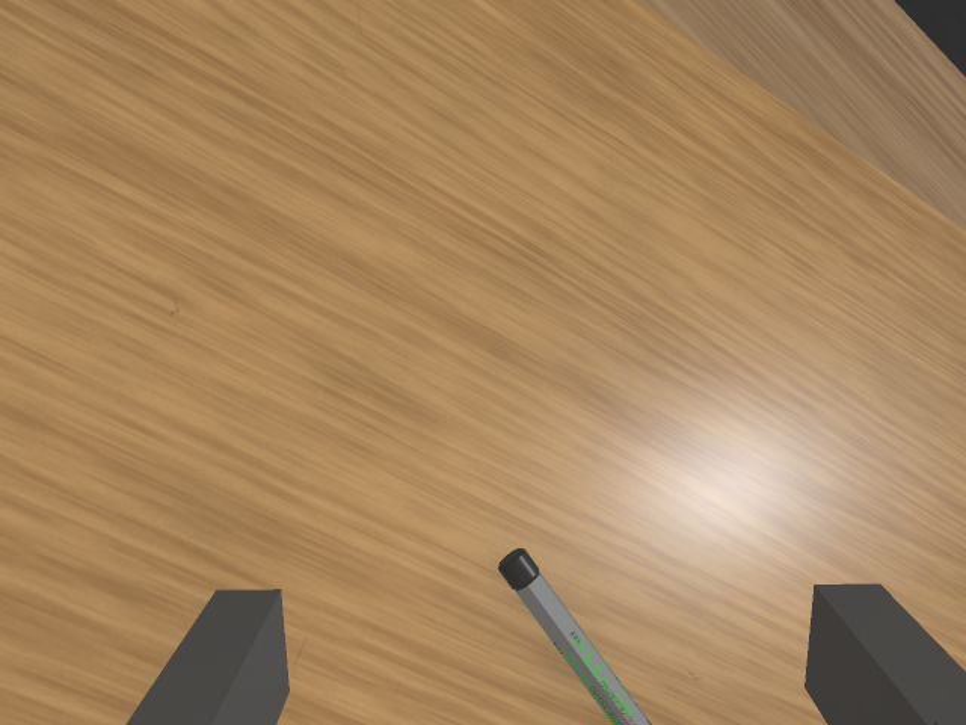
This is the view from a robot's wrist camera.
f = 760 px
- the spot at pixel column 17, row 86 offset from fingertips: 5.5 inches left / 4.5 inches up / 3.1 inches forward
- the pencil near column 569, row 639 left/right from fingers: 0.4 inches right
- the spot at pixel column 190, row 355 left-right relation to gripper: left
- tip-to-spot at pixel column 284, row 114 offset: 2.9 inches left / 4.3 inches up / 4.2 inches forward
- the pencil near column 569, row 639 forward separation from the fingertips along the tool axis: 1.9 inches
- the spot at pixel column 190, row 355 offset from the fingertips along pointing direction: 2.3 inches
